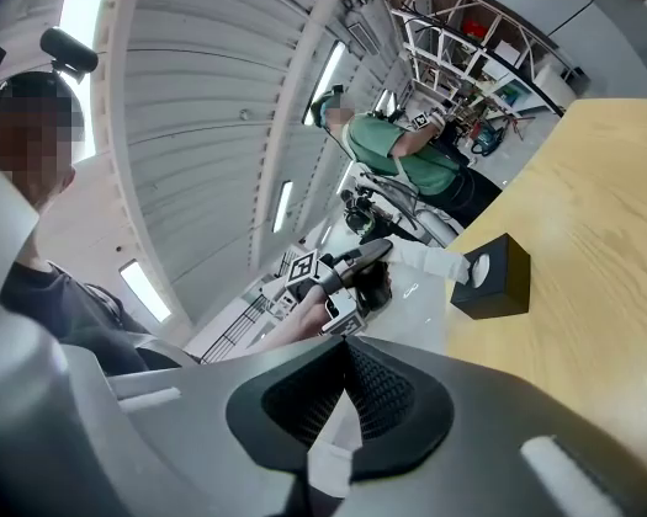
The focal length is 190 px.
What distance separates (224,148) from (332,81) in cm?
217.9

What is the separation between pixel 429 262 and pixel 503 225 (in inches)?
10.47

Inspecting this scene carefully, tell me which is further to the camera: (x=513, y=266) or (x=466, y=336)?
(x=466, y=336)

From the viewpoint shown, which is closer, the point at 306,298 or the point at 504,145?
the point at 306,298

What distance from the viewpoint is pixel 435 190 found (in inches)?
29.38

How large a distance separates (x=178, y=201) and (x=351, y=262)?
7.640 ft

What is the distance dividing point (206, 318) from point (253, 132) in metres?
3.487

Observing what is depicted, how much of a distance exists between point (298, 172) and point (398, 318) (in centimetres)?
322.6

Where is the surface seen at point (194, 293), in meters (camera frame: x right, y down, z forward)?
(-2.245, 0.632, 2.943)

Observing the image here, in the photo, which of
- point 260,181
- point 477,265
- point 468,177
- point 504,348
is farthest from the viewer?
point 260,181

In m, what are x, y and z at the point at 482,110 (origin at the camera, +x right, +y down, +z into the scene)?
(3.097, -2.927, 2.223)

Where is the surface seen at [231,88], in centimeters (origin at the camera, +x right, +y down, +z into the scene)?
(-98.0, -166.1, 134.8)

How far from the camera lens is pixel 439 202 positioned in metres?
0.780

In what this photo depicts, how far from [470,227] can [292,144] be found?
313.0cm

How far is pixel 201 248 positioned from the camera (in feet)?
8.468

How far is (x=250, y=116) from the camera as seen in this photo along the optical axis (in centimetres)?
181.2

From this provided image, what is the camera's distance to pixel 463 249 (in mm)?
431

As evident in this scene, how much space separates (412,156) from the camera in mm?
718

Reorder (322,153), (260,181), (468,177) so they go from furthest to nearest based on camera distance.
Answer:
(322,153) → (260,181) → (468,177)

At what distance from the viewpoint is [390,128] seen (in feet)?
2.185

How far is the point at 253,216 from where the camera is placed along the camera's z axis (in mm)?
3306

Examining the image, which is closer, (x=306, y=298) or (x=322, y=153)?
(x=306, y=298)

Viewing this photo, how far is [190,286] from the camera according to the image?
2749 mm
